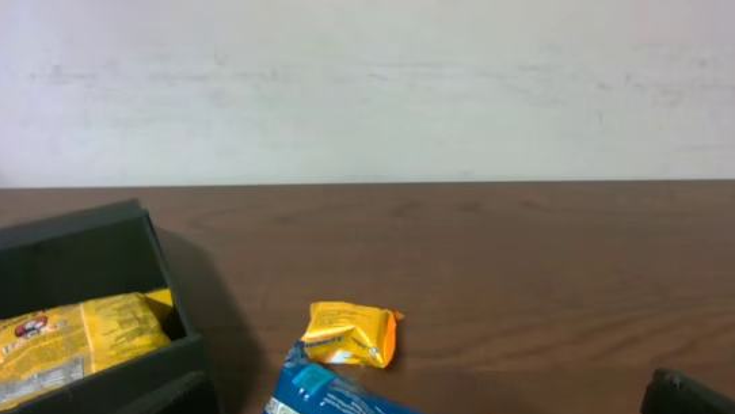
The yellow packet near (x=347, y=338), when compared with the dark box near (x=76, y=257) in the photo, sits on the right.
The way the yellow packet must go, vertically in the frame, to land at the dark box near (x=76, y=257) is up.
